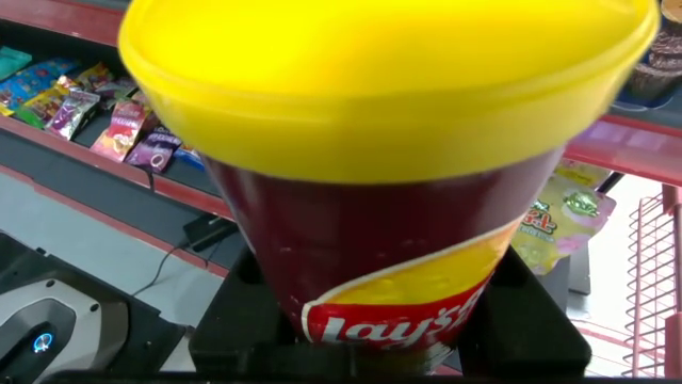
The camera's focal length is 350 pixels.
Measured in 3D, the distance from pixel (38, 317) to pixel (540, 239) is 61.9 cm.
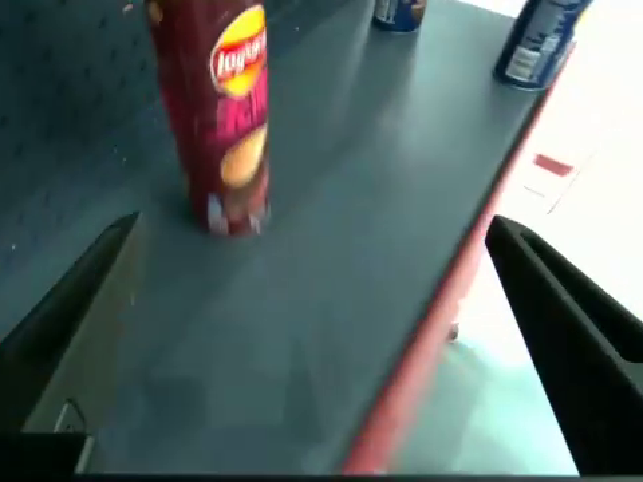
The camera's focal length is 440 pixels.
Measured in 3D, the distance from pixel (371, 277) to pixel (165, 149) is 24.0 cm.
